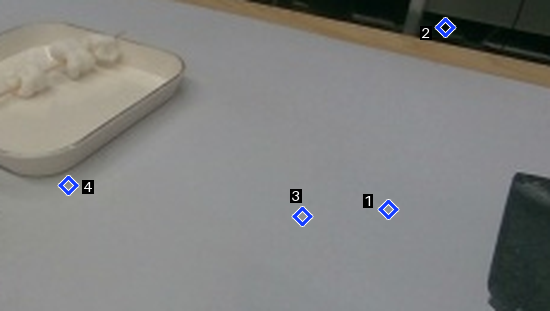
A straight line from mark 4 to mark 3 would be 12.0 cm long.
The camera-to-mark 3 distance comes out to 25.9 cm.
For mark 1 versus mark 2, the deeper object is mark 2.
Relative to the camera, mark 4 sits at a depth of 25.6 cm.
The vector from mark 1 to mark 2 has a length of 163.9 cm.
